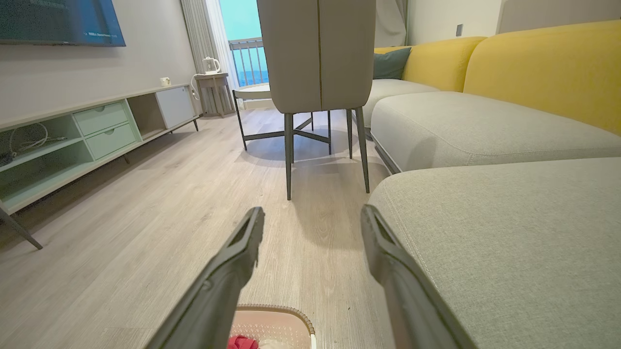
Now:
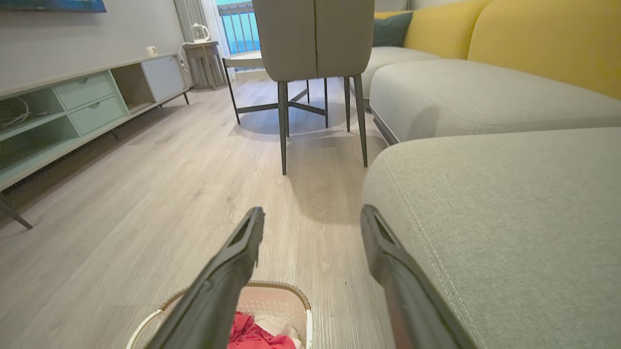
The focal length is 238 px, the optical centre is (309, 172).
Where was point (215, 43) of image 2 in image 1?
[225, 75]
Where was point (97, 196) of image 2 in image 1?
[107, 219]
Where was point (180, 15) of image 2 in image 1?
[193, 48]
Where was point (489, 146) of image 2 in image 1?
[482, 177]
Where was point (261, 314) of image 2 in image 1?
[266, 339]
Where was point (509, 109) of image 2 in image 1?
[502, 141]
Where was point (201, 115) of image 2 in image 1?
[210, 141]
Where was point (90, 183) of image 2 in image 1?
[100, 206]
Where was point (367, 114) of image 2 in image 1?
[368, 142]
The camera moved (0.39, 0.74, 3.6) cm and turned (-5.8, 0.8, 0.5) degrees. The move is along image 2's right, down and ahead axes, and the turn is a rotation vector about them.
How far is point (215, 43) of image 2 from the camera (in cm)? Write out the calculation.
In image 1: (225, 75)
Lens distortion: small
Corrected for the turn = (225, 75) rotated by (5.8, -0.8, -0.5) degrees = (216, 46)
Shift in y = 46 - 43 = 3 px, too small to triangulate
Depth ≈ 290.4 cm
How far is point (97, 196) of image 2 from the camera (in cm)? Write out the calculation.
In image 1: (107, 219)
Lens distortion: small
Corrected for the turn = (107, 219) rotated by (5.8, -0.8, -0.5) degrees = (105, 197)
Shift in x = 105 - 97 = 8 px, too small to triangulate
Depth ≈ 111.5 cm
